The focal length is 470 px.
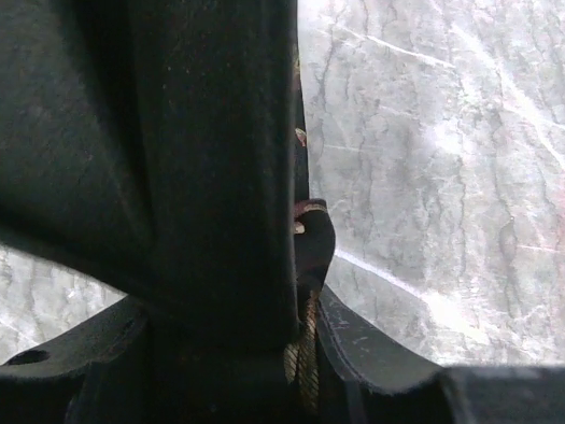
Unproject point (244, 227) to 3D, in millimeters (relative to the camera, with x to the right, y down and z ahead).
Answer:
(-6, 3, 77)

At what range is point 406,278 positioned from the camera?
0.507ft

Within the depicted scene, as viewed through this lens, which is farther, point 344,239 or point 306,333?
point 344,239

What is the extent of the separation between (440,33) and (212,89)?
0.134m

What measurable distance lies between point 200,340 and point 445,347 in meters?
0.090

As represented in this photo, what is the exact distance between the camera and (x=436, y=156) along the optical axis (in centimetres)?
16.1

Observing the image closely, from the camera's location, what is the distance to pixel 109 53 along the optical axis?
0.196 feet

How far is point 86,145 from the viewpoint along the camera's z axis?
0.065 metres

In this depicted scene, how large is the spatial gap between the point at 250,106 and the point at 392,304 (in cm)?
10.8

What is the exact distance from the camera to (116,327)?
0.292ft

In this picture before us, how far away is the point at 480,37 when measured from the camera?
6.64 inches

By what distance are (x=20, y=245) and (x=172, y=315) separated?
1.22 inches

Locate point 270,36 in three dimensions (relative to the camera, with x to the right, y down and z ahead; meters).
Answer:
(-0.002, -0.022, 0.058)

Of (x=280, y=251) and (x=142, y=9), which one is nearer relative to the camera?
(x=142, y=9)

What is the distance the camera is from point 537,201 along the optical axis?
15.8 centimetres

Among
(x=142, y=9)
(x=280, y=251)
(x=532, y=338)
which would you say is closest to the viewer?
(x=142, y=9)

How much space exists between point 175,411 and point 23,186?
6.1cm

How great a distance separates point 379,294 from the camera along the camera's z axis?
0.154m

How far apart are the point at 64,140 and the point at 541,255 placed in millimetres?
149

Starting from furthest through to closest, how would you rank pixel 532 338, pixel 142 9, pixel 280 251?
1. pixel 532 338
2. pixel 280 251
3. pixel 142 9

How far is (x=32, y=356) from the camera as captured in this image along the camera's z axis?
0.238 feet

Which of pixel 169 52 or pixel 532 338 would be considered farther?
pixel 532 338

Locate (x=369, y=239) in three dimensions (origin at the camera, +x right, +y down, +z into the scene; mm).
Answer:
(29, 9, 157)
